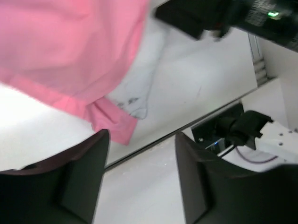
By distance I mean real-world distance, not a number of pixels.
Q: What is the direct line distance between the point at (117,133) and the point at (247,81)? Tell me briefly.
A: Looks like 0.448 m.
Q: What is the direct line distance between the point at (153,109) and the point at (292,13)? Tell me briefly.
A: Looks like 0.325 m.
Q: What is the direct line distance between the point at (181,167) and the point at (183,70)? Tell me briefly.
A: Looks like 0.416 m.
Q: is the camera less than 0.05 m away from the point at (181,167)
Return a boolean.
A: false
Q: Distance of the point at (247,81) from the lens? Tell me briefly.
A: About 0.595 m from the camera.
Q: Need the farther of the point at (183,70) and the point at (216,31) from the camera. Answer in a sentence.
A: I'd go with the point at (183,70).
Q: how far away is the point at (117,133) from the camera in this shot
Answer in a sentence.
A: The depth is 0.440 m.
